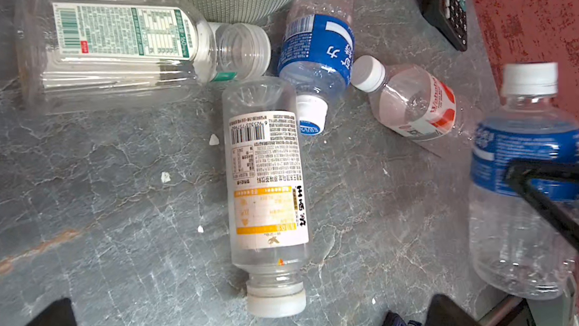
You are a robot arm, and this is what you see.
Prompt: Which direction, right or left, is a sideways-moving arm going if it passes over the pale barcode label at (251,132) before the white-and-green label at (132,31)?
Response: Left

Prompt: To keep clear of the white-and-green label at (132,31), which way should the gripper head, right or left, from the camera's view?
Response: Right

